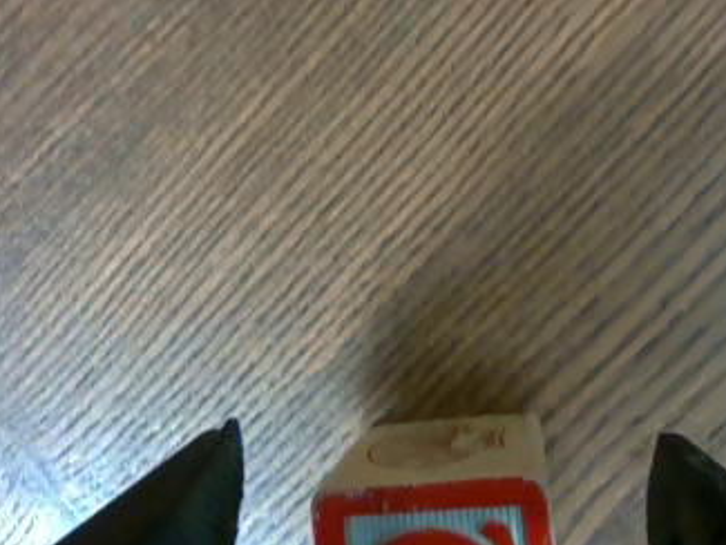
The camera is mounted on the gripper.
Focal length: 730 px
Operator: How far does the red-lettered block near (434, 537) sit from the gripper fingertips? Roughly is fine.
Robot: 1 centimetre.
